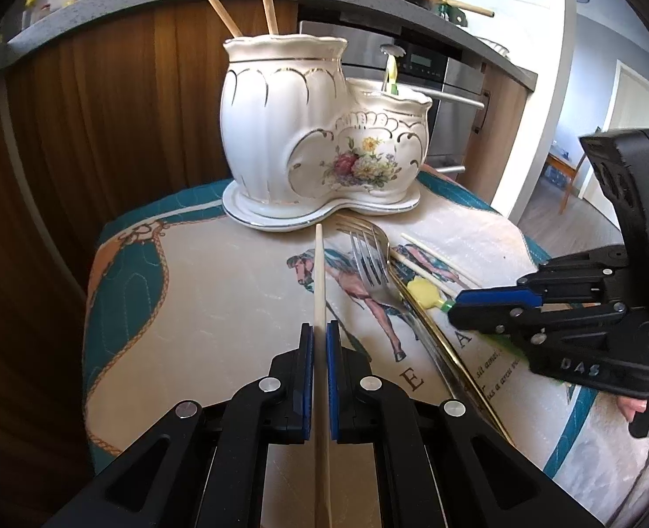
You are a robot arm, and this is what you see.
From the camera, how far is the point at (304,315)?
6.6 in.
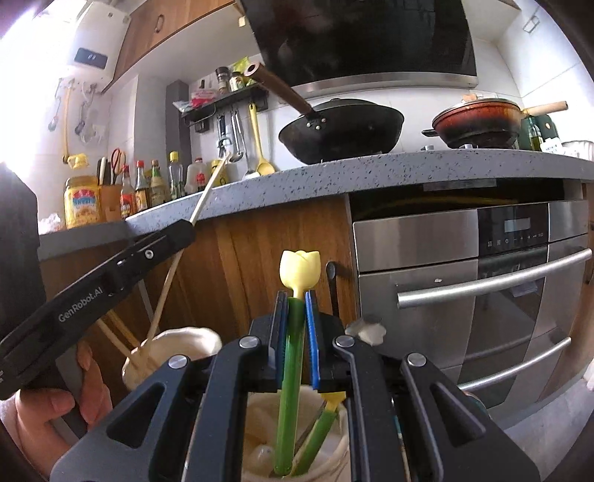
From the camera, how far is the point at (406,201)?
14.0 in.
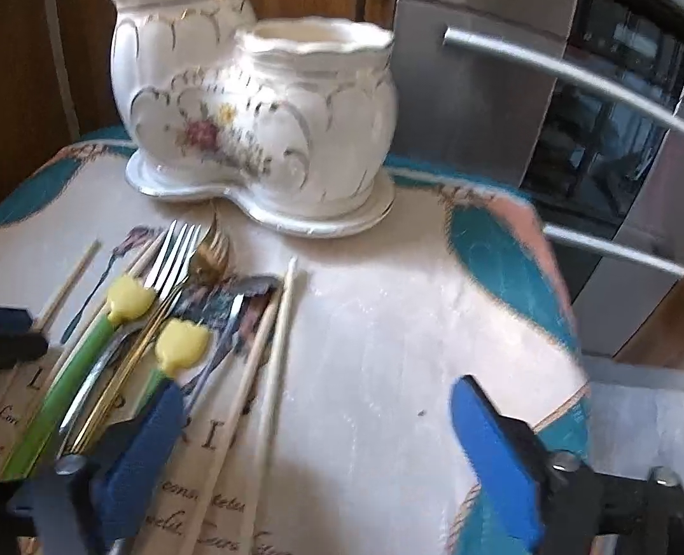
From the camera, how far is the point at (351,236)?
9.4 in.
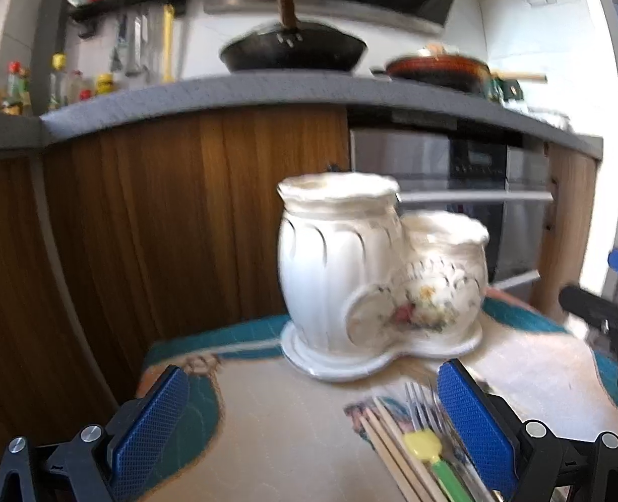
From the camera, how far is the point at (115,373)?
17.3 in.
